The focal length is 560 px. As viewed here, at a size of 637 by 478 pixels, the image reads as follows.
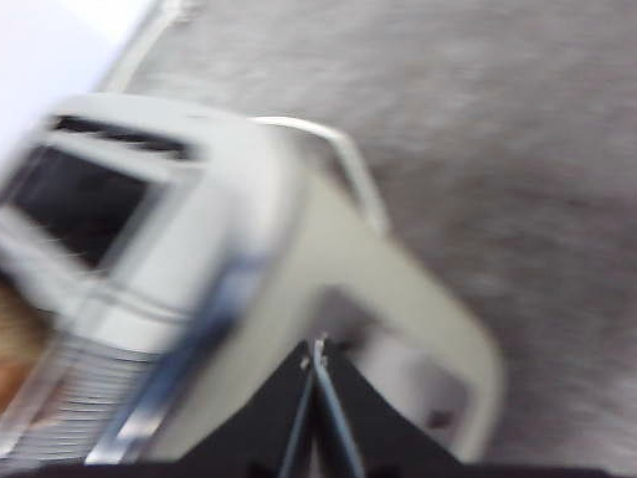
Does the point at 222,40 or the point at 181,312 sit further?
the point at 222,40

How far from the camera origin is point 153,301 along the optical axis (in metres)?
0.151

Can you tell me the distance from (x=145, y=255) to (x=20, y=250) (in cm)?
9.6

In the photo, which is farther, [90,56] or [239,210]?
[90,56]

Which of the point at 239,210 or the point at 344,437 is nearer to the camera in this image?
the point at 344,437

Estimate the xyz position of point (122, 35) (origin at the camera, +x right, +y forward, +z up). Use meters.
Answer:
(-0.291, 0.836, 0.302)

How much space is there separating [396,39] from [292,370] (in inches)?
15.98

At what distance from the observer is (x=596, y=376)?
0.807ft

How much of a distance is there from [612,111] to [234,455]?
30.1 centimetres

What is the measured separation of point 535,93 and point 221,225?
0.265m

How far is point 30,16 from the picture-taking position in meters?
0.764

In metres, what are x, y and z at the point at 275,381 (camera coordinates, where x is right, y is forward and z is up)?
(-0.008, 0.105, -0.027)

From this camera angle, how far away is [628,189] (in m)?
0.280

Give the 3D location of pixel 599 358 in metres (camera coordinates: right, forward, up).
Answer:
(0.124, 0.250, -0.053)

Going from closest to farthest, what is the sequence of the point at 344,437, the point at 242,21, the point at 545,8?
the point at 344,437, the point at 545,8, the point at 242,21

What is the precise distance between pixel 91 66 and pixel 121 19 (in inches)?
3.25

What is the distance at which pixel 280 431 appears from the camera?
8.8 cm

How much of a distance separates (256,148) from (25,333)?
0.103m

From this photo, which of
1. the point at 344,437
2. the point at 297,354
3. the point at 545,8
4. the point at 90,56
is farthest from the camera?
the point at 90,56

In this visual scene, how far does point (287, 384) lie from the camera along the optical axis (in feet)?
0.341

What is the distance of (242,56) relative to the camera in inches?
24.41

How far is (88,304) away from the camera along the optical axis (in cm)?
17.2

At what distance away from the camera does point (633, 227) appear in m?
0.269
